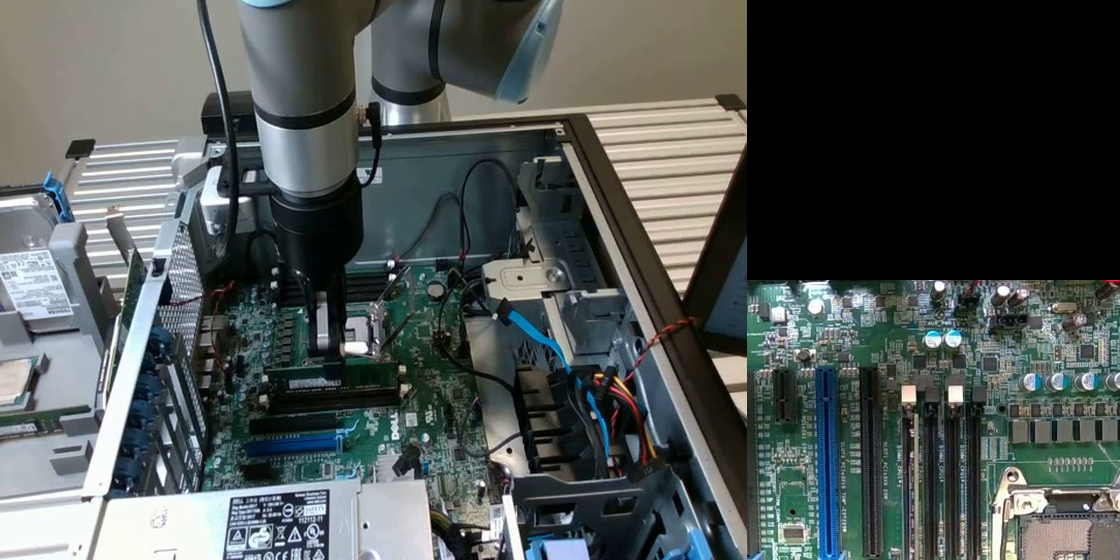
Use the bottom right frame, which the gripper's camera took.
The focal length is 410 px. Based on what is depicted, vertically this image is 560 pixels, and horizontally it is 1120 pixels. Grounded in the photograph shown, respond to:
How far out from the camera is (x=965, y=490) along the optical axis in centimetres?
19.9

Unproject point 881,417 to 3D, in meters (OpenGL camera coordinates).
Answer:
(-0.025, 0.001, -0.194)

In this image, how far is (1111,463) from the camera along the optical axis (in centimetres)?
20.6

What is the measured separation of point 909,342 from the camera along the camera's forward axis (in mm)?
197

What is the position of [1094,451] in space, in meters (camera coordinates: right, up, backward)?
(0.077, -0.016, -0.205)

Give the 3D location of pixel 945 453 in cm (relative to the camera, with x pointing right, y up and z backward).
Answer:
(0.5, -1.6, -19.8)

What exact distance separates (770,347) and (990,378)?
4.25 inches

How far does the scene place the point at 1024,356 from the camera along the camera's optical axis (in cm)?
20.2

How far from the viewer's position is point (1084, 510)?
204 mm

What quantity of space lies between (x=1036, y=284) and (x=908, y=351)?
69 mm

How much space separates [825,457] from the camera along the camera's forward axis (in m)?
0.187

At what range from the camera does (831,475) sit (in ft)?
0.619

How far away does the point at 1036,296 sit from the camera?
0.202 metres

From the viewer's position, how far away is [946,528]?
199mm

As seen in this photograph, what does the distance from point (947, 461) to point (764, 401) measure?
9.4cm

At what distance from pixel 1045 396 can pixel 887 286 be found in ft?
0.302

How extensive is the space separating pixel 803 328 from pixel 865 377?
4.0cm

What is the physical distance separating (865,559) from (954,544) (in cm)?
4.4
